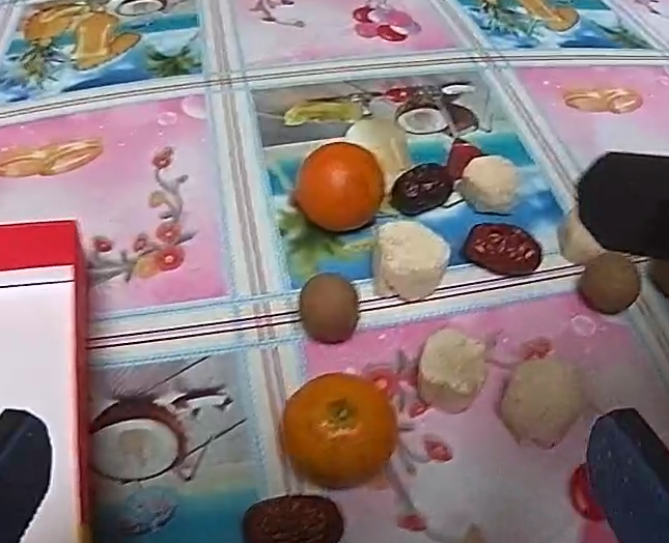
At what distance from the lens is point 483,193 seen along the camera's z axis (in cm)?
25.0

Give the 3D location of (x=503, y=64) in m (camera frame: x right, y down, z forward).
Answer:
(0.094, -0.114, 0.332)

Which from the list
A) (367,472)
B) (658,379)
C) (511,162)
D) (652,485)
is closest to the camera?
(652,485)

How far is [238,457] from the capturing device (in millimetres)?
187

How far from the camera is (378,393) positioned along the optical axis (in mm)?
176

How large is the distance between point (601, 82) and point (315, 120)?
0.168m

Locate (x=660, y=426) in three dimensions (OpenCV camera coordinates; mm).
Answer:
(112, 54, 195)

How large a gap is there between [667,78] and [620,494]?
12.94 inches

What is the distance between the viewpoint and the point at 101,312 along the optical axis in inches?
8.63

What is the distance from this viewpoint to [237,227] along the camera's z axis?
24.8 centimetres

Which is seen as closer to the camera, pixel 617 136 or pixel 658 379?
pixel 658 379

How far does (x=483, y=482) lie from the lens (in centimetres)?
18.3

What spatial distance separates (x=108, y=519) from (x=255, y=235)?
121mm

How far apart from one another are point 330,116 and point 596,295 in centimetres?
14.9

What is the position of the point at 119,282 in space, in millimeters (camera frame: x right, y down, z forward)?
(-80, 5, 229)

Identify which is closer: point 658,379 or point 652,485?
point 652,485

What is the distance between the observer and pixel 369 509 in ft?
0.582

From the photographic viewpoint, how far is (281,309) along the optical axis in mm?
224

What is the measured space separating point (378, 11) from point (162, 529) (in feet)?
1.036

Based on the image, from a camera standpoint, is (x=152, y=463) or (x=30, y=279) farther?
(x=30, y=279)

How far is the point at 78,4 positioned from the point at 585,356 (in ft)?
1.203

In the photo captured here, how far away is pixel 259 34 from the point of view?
1.133 feet

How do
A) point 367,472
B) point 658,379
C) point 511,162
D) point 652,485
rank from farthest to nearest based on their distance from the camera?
point 511,162 > point 658,379 > point 367,472 > point 652,485
